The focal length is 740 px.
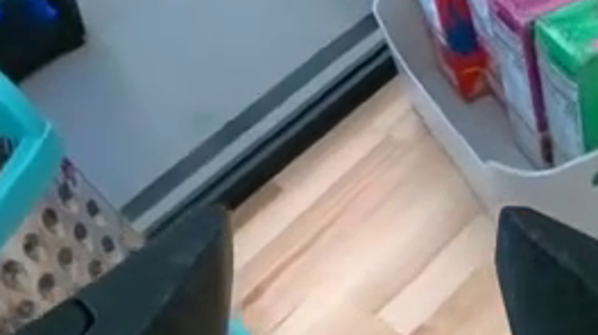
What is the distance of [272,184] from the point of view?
50.3 centimetres

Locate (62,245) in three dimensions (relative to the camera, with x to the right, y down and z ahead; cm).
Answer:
(-9.5, 3.1, 29.6)

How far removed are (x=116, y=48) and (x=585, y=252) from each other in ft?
7.89

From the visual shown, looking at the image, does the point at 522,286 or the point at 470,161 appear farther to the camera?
the point at 470,161

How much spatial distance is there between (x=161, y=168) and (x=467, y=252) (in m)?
1.55

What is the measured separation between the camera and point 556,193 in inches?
13.88

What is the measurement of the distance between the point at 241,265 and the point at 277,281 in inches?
1.16

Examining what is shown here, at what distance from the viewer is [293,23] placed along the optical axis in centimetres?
217.6

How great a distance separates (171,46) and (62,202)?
205.7 cm

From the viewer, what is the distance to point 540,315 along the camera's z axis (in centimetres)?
9.2

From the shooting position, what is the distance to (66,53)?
96.83 inches

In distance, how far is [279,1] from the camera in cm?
228.5

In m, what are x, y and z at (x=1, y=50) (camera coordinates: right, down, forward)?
(-0.966, -0.379, 2.352)

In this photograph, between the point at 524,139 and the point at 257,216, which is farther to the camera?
the point at 257,216

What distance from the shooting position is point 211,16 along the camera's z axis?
7.674ft

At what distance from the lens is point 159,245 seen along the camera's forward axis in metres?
0.09

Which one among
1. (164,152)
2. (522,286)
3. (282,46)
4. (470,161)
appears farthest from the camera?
(282,46)

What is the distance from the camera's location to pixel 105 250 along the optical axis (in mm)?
317

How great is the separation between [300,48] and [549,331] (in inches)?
79.80

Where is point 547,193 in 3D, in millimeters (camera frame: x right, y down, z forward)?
(118, 12, 351)

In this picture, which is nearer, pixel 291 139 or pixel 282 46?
pixel 291 139

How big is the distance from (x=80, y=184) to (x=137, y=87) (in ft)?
6.36

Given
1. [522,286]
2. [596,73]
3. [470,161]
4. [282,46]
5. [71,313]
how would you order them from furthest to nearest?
1. [282,46]
2. [470,161]
3. [596,73]
4. [522,286]
5. [71,313]
